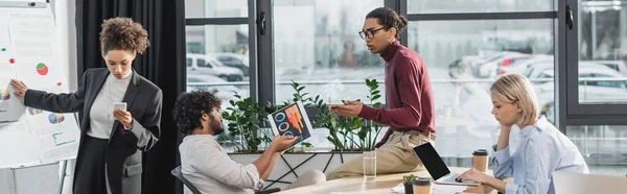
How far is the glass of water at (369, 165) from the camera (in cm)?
353.9
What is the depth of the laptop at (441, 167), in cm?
328.3
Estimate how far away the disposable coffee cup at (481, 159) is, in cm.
367.8
